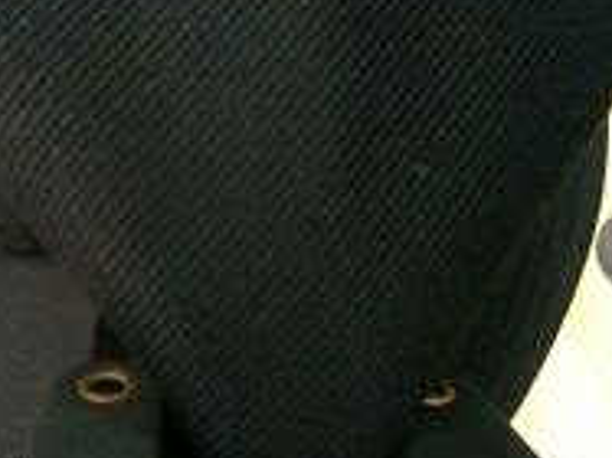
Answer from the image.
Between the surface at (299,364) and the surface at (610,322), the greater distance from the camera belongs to the surface at (610,322).
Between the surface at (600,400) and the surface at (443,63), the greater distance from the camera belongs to the surface at (600,400).
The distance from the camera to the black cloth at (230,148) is 0.070 m.
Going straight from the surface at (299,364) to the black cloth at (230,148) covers 0.023 m.
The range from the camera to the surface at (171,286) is 0.071 m.
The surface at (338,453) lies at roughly 0.074 m from the camera.
